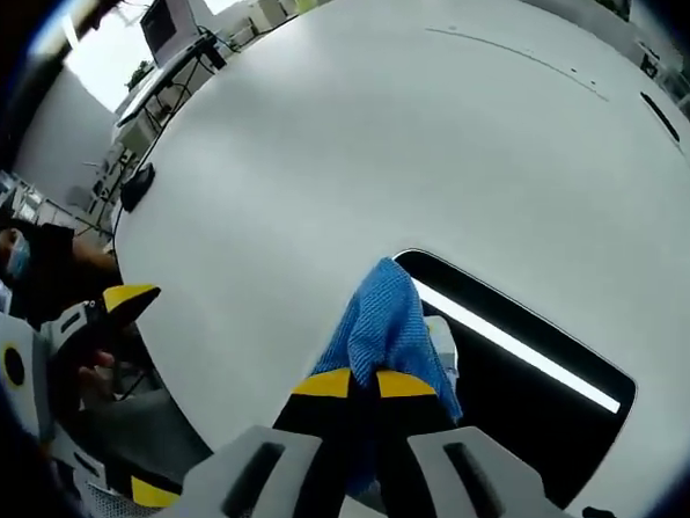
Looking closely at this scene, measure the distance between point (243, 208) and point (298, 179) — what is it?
0.058m

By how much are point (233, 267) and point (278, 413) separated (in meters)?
0.122

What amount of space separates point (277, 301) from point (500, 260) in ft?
0.513

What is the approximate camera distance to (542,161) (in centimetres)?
14.3

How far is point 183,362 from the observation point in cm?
18.0

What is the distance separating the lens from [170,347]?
0.189 metres

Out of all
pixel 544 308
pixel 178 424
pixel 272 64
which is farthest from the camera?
pixel 272 64

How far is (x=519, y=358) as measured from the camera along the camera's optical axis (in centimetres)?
11.1

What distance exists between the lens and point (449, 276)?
139mm

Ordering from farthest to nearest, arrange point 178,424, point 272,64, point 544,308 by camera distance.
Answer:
point 272,64
point 178,424
point 544,308

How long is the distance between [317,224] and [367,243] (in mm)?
42

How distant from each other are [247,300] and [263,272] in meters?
0.026

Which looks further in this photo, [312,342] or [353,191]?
[353,191]

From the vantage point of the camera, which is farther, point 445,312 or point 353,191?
point 353,191

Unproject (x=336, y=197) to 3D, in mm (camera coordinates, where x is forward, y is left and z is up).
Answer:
(182, 7, 47)

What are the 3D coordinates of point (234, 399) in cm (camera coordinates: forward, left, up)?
(15.7, 8.9, -11.2)

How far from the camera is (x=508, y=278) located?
130 mm

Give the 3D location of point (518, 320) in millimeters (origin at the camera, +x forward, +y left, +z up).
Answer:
(119, -106, -38)

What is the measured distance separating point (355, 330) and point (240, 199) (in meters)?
0.175

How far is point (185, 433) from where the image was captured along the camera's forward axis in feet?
0.484

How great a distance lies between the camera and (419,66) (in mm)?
210

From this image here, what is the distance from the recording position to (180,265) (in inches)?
8.48
